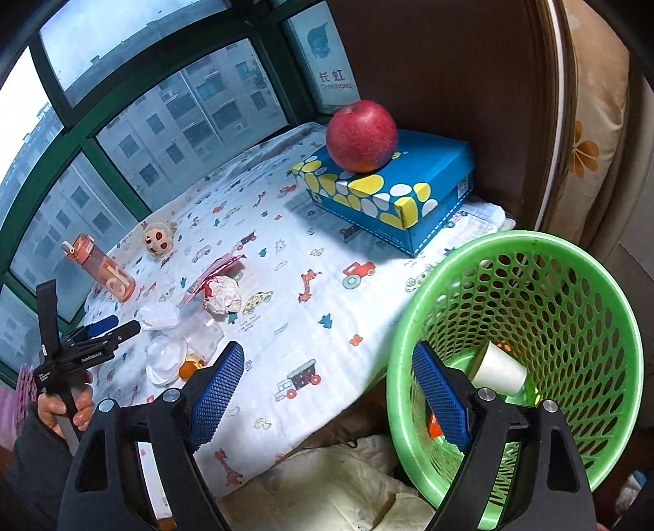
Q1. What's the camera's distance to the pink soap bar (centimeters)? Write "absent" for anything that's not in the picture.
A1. absent

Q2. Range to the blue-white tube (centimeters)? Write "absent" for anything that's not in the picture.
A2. absent

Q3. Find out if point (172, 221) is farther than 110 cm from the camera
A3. no

